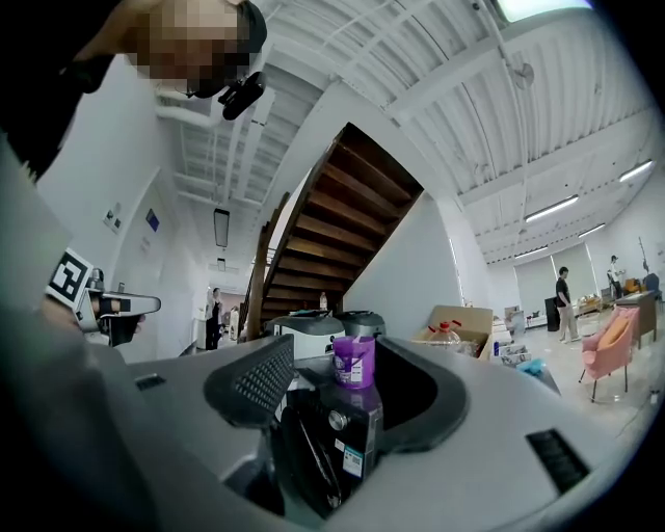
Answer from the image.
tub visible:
True.
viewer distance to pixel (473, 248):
175 cm.
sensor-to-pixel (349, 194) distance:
148 cm.
